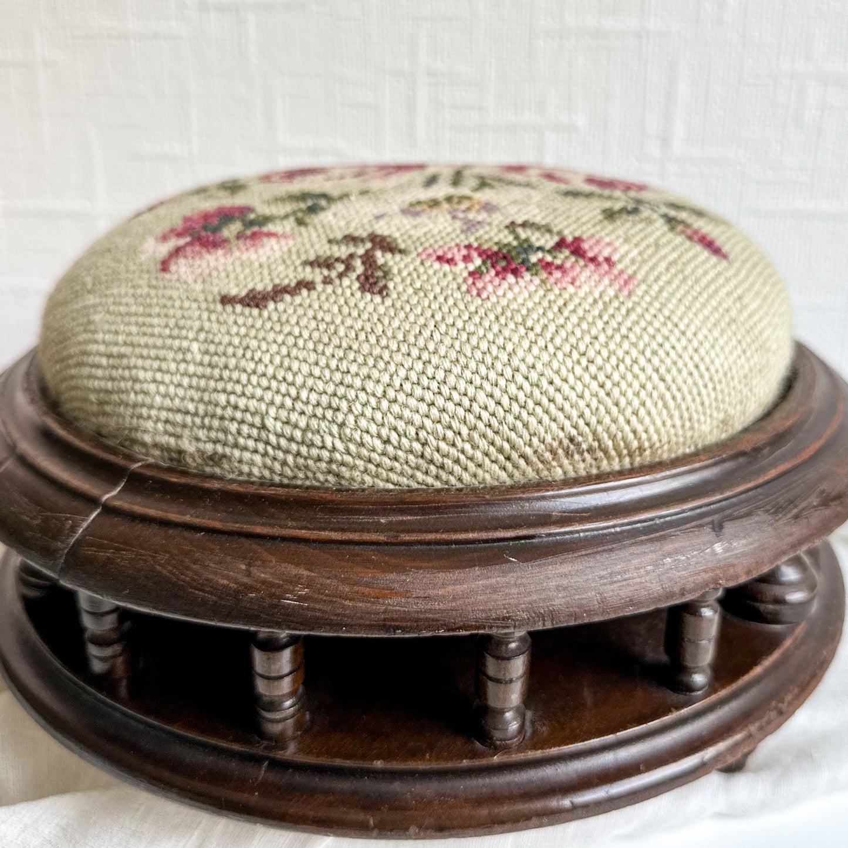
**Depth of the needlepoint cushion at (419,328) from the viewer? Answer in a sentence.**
The needlepoint cushion at (419,328) appears at a camera distance of 46 centimetres.

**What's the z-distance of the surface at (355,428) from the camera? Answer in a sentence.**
The estimated depth of the surface at (355,428) from the camera is 45 centimetres.

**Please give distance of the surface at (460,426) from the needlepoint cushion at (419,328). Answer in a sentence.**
The actual distance between the surface at (460,426) and the needlepoint cushion at (419,328) is close to 4 centimetres.

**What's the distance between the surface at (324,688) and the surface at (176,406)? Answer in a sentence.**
The surface at (176,406) lies at a distance from the surface at (324,688) of about 12 centimetres.

